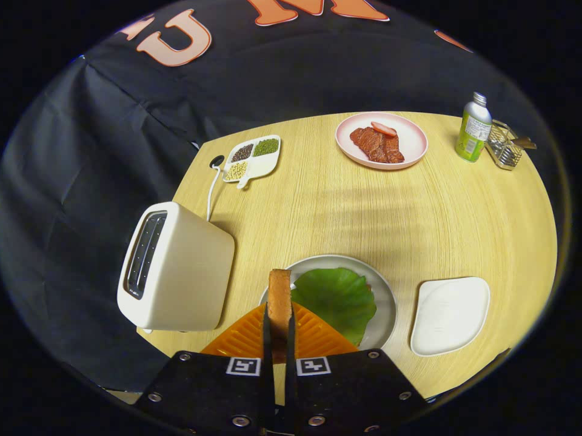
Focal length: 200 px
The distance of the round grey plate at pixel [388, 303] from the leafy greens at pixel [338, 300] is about 7.0 centimetres.
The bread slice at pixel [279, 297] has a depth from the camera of 12.0 centimetres.
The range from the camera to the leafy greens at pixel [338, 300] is 23.8 centimetres.
